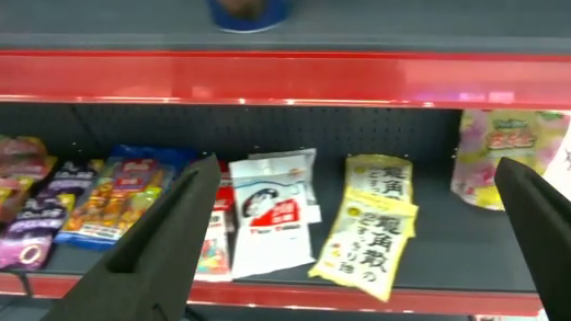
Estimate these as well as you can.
Could you tell me the width of the white packet at (272, 245) (cm)?

11.2 cm

what is distance of the white packet at (272, 245) to the camera
I need it in cm.

61.0 cm

Give me the range from the camera to the blue can at (248, 4). I need it in cm.

27.2 cm

Tell me how far it is between the blue can at (248, 4) and the white packet at (272, 245). I need it in cm.

41.6 cm

